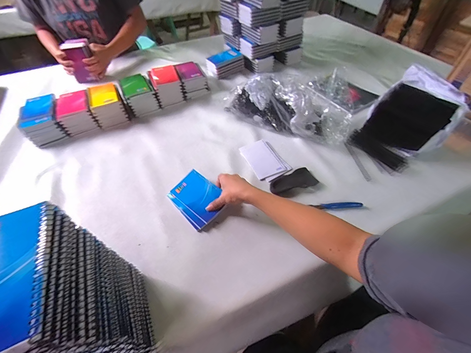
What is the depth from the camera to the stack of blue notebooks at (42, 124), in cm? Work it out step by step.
Opposite edges: (31, 98), (47, 145)
Real span across the line of sight ≈ 15.7 cm
Apparent span = sqrt((47 - 31)^2 + (145 - 98)^2) = 50 px
Focal length ≈ 230 px
Depth = focal length * real span / apparent span = 230 * 15.7 / 50 = 72.2 cm
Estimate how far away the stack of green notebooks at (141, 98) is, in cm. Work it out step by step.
Opposite edges: (131, 75), (146, 115)
Real span across the line of sight ≈ 15.0 cm
Apparent span = sqrt((146 - 131)^2 + (115 - 75)^2) = 43 px
Depth = focal length * real span / apparent span = 230 * 15.0 / 43 = 80.2 cm
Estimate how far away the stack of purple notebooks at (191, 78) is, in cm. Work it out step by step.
Opposite edges: (187, 62), (199, 96)
Real span across the line of sight ≈ 14.0 cm
Apparent span = sqrt((199 - 187)^2 + (96 - 62)^2) = 36 px
Depth = focal length * real span / apparent span = 230 * 14.0 / 36 = 89.4 cm
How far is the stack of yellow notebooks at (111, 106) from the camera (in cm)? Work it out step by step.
Opposite edges: (97, 85), (115, 127)
Real span across the line of sight ≈ 15.3 cm
Apparent span = sqrt((115 - 97)^2 + (127 - 85)^2) = 46 px
Depth = focal length * real span / apparent span = 230 * 15.3 / 46 = 76.5 cm
